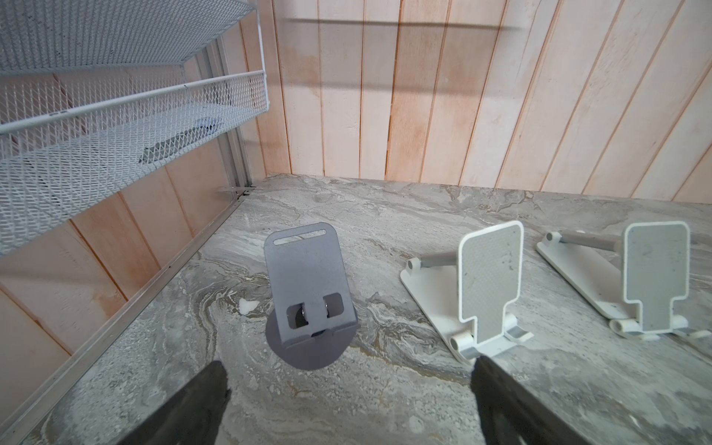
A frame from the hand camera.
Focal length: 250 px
To get the white stand at 463,284 over to the round grey phone stand at 312,322, would it have to go right or left in the image? Answer: left
Is the round grey phone stand at 312,322 too wide for the robot's fingers, which open to 20 mm? Answer: yes
